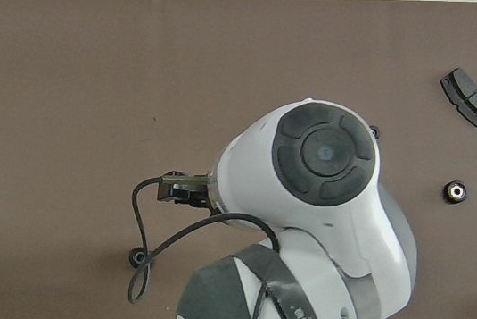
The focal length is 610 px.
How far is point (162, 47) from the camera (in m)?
0.922
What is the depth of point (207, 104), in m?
0.904
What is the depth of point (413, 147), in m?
0.896
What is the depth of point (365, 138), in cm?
40.5
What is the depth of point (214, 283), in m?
0.439
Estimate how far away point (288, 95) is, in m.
0.911
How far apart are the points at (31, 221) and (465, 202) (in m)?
0.631
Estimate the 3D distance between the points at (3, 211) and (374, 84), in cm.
58.4
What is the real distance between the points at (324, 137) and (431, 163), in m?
0.574
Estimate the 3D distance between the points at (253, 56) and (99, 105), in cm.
24.5
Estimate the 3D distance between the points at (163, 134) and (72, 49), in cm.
19.1
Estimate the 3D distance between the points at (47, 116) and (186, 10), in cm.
26.7
